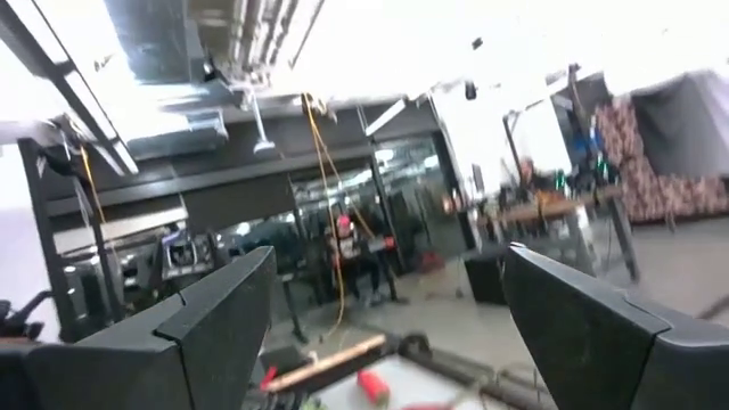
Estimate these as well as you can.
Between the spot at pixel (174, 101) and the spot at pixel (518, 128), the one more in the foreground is the spot at pixel (174, 101).
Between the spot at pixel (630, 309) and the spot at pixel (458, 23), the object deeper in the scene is the spot at pixel (458, 23).
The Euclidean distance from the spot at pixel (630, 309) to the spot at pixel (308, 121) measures 5.0 m.
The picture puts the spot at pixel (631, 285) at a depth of 3.1 m.
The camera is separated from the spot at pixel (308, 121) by 4.9 m.
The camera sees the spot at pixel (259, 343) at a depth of 0.1 m.
